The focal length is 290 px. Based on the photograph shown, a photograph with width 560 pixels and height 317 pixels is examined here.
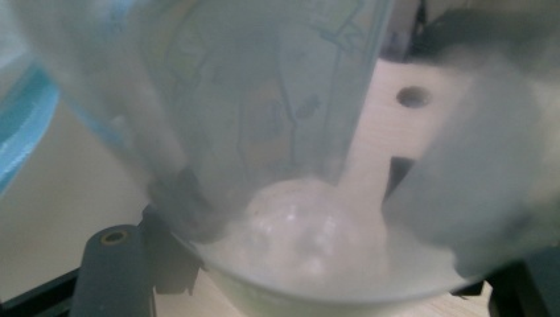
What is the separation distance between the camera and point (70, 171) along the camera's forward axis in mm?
177

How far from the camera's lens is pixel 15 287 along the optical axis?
0.603ft

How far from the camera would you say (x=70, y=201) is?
0.601 feet

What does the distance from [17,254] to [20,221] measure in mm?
24

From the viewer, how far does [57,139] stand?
0.547ft

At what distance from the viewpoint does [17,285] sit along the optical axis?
0.600 ft

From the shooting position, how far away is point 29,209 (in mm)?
166

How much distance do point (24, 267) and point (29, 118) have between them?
0.108 metres

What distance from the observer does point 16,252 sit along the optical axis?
0.171 metres

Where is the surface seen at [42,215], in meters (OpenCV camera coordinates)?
(-0.144, 0.035, 0.173)

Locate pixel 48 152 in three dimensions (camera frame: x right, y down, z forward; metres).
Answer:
(-0.133, -0.003, 0.164)

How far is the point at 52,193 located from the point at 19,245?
35 millimetres

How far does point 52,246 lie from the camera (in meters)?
0.185

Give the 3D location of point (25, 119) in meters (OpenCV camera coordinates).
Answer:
(-0.118, -0.018, 0.133)

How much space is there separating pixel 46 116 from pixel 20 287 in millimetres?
126

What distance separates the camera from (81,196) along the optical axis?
0.610ft

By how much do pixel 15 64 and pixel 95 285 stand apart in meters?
0.134
